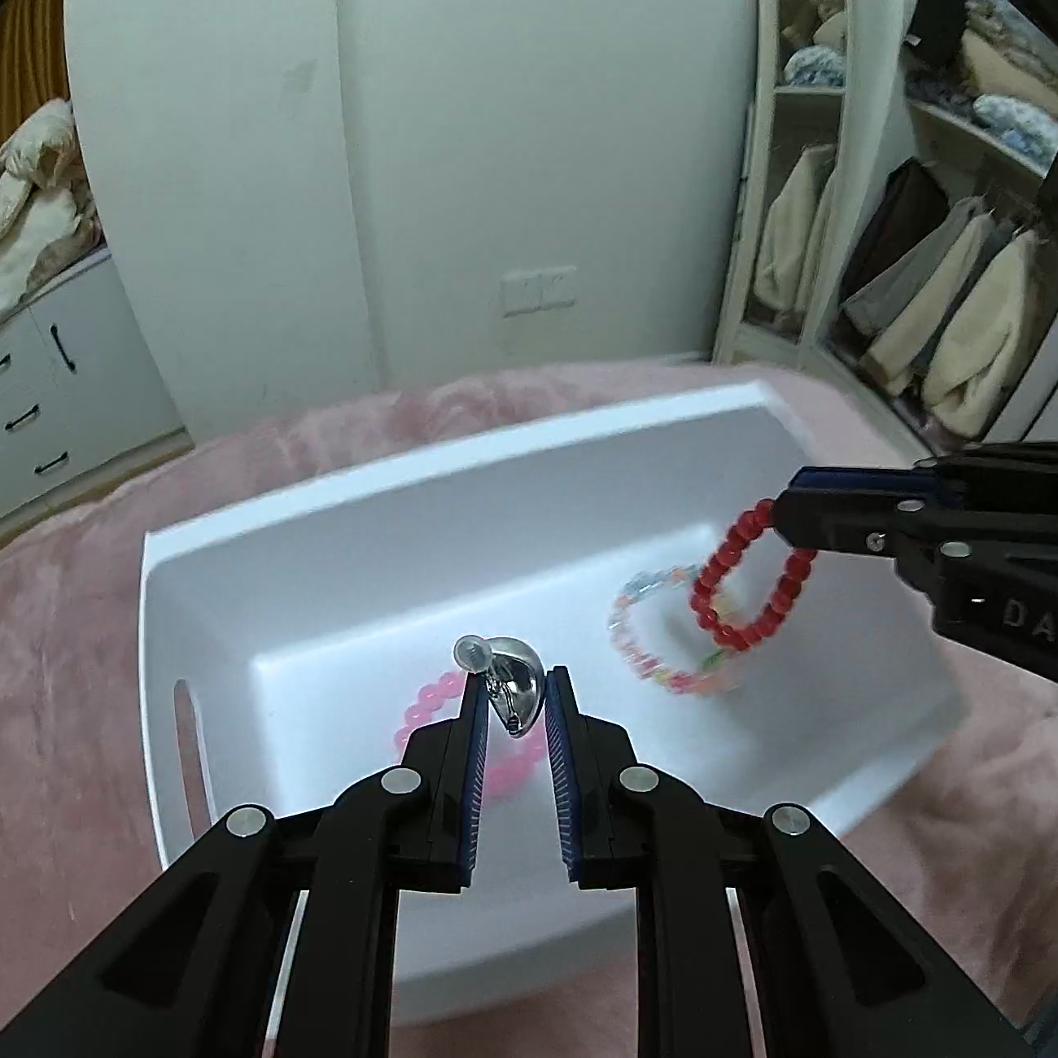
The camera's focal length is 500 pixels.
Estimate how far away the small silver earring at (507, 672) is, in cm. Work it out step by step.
True span ~ 2.4 cm
Edges: (480, 636), (539, 715)
Span in pixels = sqrt((539 - 480)**2 + (715 - 636)**2) = 99 px
Depth = focal length * true span / span in pixels = 500 * 2.4 / 99 = 12.1 cm
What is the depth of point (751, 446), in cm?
22.8
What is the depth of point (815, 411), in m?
0.362
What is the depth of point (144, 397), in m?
0.933
